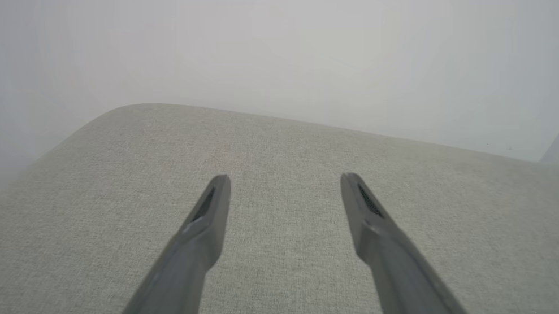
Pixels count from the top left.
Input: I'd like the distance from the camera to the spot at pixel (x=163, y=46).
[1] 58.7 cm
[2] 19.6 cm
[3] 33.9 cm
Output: 1
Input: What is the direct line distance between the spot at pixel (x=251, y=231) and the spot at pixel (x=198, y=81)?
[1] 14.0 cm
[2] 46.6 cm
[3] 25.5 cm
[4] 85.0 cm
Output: 2
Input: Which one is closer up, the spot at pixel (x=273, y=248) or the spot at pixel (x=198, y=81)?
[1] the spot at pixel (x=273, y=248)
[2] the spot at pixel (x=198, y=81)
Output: 1
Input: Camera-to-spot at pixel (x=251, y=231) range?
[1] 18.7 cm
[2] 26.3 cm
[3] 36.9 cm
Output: 2
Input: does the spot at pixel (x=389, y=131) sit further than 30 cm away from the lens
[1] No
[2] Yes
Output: 2
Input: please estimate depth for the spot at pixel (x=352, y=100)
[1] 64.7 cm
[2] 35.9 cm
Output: 1
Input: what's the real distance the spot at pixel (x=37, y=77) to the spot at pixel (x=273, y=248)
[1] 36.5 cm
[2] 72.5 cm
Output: 2
